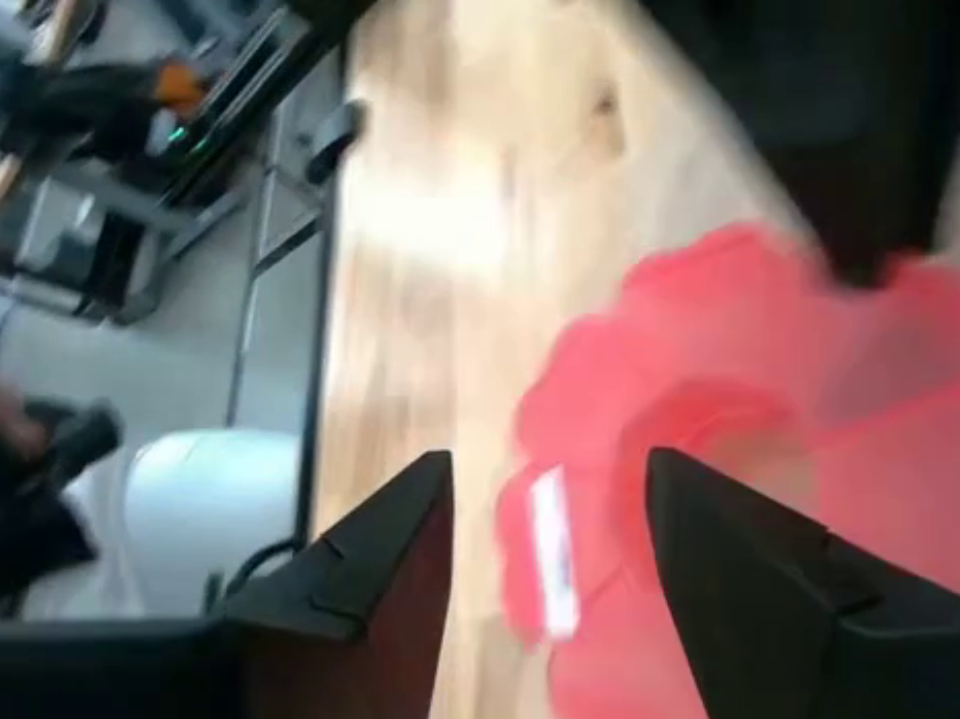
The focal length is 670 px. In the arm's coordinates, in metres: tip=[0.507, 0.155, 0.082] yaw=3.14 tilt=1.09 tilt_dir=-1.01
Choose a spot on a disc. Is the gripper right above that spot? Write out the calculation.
Disc: pixel (800, 474)
Going straight down, the gripper lands at: (775, 558)
Gap right in the image ≈ 0.010 m
Gap up in the image ≈ 0.018 m
Image right, in the arm's axes = (cos(yaw), sin(yaw)) = (cos(3.14), sin(3.14)) = (-1.000, 0.002)
Image up, in the arm's axes = (-sin(yaw), cos(yaw)) = (-0.002, -1.000)
Move = gap right * image right + gap up * image up = 0.010 * (-1.000, 0.002) + 0.018 * (-0.002, -1.000) = (-0.010, -0.018) m
Target = tip + move = (0.507, 0.155) + (-0.010, -0.018) = (0.497, 0.137) m
Length of the move = sqrt((-0.010)^2 + (-0.018)^2) = 0.021 m
Lined up (within 0.02 m)? 0.021 >= 0.02, so no
